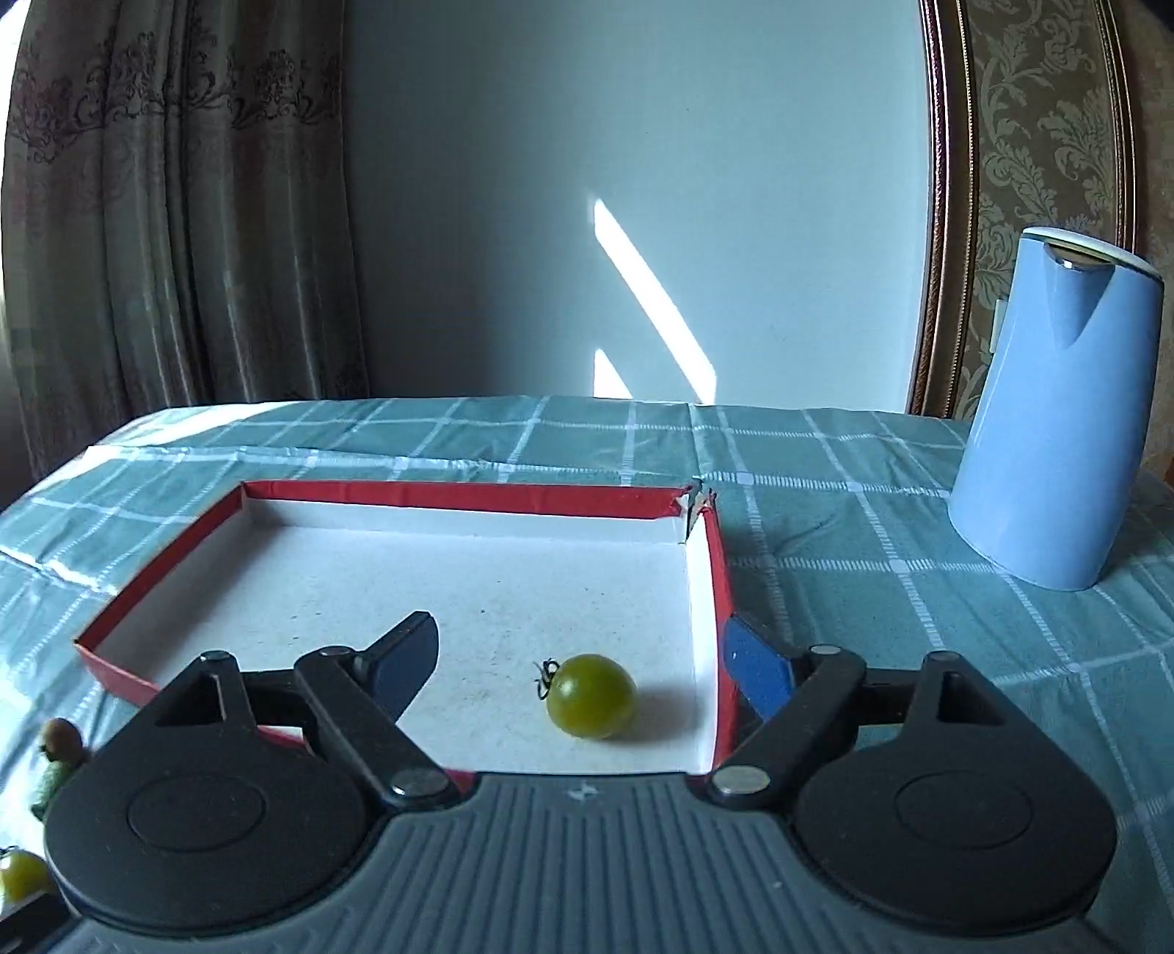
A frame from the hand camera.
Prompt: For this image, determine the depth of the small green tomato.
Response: 19.4 centimetres

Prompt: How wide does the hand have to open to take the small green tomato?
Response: 3.7 centimetres

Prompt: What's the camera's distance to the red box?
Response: 33.2 centimetres

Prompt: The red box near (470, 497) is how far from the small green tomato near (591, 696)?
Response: 17.2 centimetres

